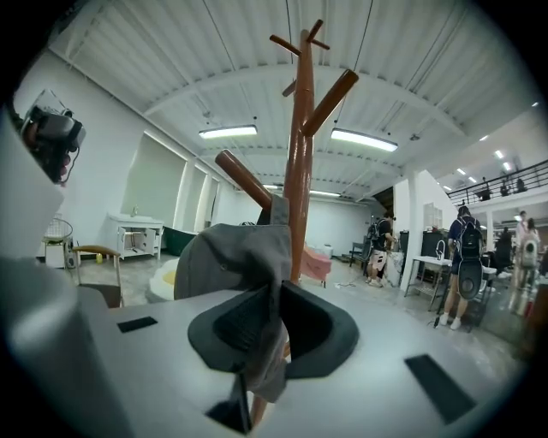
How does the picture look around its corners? Dark, with rounded fisheye vignetting.
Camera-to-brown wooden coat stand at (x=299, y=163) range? ~0.14 m
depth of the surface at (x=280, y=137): ~2.51 m
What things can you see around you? I can see a brown wooden coat stand, a grey fabric item, a chair, a white cabinet, ceiling lights and several people.
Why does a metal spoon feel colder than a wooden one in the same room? Metal conducts heat away from your hand faster than wood does.
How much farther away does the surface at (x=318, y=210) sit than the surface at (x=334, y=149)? ~2.33 m
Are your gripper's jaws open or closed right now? They look closed on the grey fabric.
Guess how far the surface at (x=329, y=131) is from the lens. ~2.06 m
